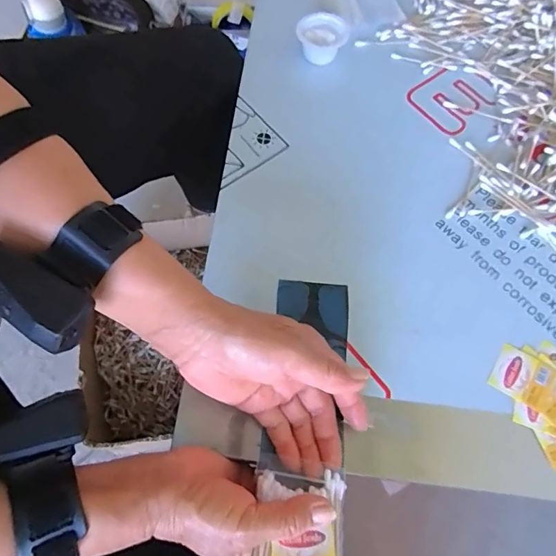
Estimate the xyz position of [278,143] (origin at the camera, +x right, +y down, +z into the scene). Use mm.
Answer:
(0, -133, 445)

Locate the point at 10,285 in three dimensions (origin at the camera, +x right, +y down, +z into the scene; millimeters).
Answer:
(-143, 4, 236)

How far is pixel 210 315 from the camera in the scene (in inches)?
10.67

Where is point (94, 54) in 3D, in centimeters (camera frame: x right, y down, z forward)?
(-22.2, -27.0, 53.4)

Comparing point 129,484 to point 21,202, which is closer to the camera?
point 21,202

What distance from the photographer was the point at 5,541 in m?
0.238

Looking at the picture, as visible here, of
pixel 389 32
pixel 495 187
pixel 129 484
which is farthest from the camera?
pixel 389 32

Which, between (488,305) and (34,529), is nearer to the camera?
(34,529)

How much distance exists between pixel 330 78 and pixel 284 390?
1.117 feet

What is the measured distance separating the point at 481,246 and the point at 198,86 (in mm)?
369

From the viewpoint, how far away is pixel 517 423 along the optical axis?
0.352 m

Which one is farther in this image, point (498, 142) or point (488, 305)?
point (498, 142)

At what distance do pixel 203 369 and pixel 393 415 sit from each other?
0.516ft

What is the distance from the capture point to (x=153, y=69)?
53.7 centimetres

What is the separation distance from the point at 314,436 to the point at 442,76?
1.291 feet

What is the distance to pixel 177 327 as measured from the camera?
273 millimetres

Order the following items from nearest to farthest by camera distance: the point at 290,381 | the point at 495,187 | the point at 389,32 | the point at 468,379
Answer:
the point at 290,381 < the point at 468,379 < the point at 495,187 < the point at 389,32

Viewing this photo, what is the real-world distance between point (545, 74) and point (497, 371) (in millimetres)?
314

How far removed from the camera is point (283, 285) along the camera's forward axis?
1.261 ft

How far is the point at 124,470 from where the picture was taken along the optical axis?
0.284m

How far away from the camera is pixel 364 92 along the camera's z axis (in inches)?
18.73

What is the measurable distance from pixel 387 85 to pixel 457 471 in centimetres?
37.4

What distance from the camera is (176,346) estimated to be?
27.9 centimetres
